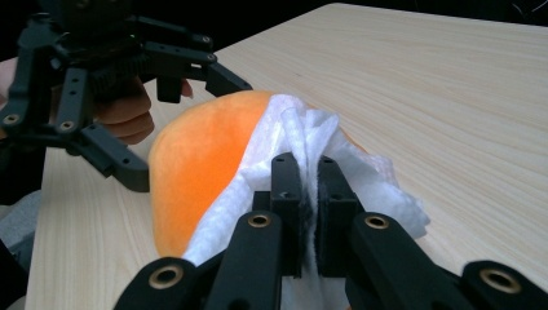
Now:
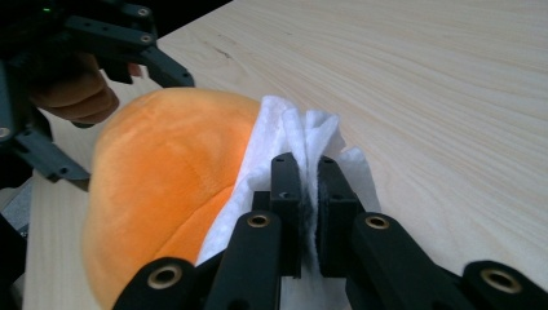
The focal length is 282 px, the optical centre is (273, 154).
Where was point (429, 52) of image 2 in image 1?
[434, 102]
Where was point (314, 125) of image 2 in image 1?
moved
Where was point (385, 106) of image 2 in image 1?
[393, 152]
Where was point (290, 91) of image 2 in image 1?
hidden
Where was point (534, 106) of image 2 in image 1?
[536, 162]
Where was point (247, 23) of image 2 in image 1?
[258, 62]
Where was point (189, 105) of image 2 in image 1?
moved
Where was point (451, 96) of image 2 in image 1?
[456, 146]
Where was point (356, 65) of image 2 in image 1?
[363, 110]
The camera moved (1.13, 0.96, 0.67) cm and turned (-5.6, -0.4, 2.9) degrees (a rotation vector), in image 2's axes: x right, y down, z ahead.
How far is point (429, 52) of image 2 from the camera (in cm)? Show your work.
Match in image 1: (434, 102)
Lens distortion: small
Without the rotation = (434, 102) rotated by (5.6, 0.4, -2.9) degrees = (437, 64)
Parallax in y = 64 − 52 = 12 px
Pixels from centre = 64 − 154 = -90 px
Depth = (focal length × move down − pixels from centre × move ahead) ÷ parallax = (282 × 0.96 − (-90) × 0.67) ÷ 12 = (270.72 − (-60.3)) ÷ 12 = 331.02 ÷ 12 = 27.6 cm
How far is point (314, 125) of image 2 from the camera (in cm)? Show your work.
Match in image 1: it moved, so can't triangulate
Estimated depth ≈ 12.1 cm
